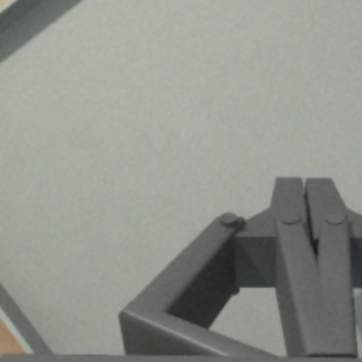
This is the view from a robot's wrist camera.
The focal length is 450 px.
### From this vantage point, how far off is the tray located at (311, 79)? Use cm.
17.4

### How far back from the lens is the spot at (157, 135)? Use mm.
183

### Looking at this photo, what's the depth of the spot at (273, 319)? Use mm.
168

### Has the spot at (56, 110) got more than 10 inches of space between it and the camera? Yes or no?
No

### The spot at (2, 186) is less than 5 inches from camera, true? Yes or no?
No

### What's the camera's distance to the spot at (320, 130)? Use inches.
6.7

